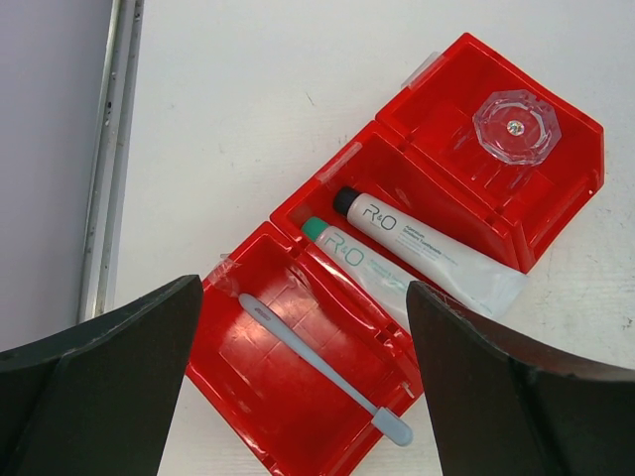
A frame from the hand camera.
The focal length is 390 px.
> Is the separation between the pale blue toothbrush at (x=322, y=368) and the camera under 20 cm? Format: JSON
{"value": false}
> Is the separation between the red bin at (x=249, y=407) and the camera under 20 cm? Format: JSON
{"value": false}
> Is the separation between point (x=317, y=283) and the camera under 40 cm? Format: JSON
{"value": true}
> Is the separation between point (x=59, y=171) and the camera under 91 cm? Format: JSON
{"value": true}
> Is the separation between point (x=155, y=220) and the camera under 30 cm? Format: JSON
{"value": false}
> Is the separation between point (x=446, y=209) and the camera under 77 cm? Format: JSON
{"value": true}
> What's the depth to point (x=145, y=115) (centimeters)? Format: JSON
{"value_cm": 41.7}
